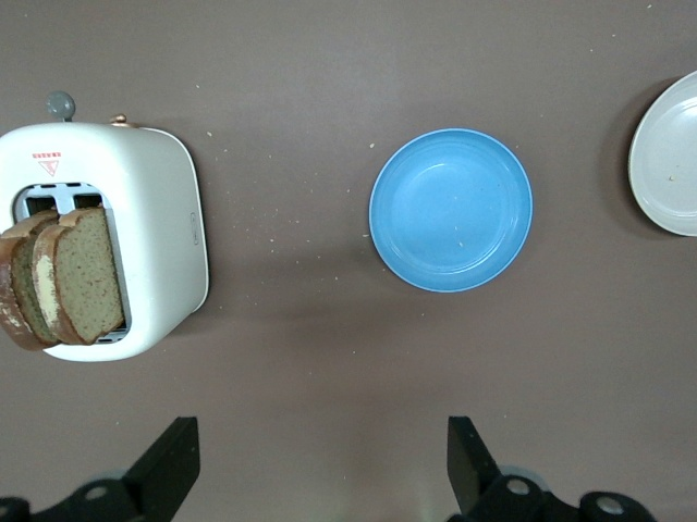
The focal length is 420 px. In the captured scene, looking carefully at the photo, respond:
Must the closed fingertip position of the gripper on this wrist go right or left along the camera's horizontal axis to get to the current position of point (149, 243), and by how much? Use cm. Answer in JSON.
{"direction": "left", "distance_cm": 17.7}

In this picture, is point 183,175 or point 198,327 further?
point 198,327

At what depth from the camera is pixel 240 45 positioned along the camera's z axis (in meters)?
0.482

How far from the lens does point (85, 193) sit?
367 mm

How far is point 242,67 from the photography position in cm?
48.8

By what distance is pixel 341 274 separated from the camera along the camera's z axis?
551 millimetres

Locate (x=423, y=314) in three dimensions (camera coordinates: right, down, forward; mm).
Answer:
(95, 66, 566)

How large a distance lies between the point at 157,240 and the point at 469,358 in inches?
16.60

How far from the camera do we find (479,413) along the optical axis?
1.982 feet

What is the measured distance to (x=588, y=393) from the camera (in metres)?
0.598

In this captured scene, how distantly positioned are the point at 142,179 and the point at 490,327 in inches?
17.88

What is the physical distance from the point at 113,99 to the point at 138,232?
0.222 meters

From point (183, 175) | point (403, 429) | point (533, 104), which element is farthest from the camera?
point (403, 429)

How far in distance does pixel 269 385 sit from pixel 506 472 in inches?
14.88

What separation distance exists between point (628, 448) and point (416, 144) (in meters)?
0.547

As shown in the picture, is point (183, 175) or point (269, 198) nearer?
point (183, 175)

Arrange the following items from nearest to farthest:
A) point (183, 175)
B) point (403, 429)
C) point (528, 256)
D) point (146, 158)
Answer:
point (146, 158) → point (183, 175) → point (528, 256) → point (403, 429)

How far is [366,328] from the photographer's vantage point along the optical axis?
57.0 centimetres

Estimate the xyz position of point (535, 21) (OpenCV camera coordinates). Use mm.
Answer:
(210, -281, 480)

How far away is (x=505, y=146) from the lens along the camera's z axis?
0.514 metres

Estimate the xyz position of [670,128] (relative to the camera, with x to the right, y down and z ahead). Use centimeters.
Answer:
(38.5, -16.6, 50.6)

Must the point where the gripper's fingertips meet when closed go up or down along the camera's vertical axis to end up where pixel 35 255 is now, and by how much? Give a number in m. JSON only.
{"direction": "up", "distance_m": 0.070}

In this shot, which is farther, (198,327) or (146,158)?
(198,327)

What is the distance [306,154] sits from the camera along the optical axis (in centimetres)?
51.4

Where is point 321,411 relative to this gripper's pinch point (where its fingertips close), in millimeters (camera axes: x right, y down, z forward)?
(-33, 146, 437)

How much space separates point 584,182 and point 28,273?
59.1 cm

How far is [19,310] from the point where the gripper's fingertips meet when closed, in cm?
29.3
